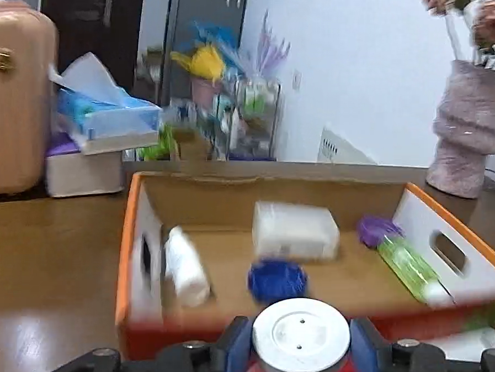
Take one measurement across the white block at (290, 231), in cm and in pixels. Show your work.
Real span ~ 8.8 cm
Edges: (252, 230), (339, 234)
Span in pixels = sqrt((339 - 252)**2 + (234 - 230)**2) = 87 px
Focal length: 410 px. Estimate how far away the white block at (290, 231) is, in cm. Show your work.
Distance = focal length * real span / span in pixels = 410 * 8.8 / 87 = 41.5 cm
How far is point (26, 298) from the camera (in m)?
0.294
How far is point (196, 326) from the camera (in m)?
0.223
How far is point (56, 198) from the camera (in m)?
0.454
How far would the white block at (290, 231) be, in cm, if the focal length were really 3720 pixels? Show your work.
Distance = focal length * real span / span in pixels = 3720 * 8.8 / 87 = 376.3 cm
